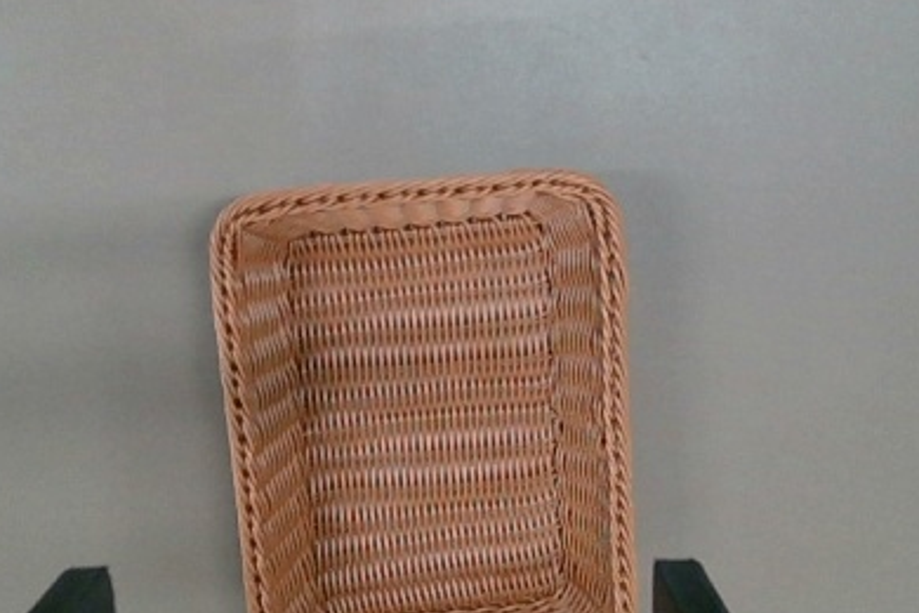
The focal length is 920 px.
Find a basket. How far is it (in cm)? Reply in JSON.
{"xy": [422, 335], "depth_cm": 60.4}
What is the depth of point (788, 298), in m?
0.611
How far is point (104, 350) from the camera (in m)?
0.606
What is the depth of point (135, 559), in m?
0.625
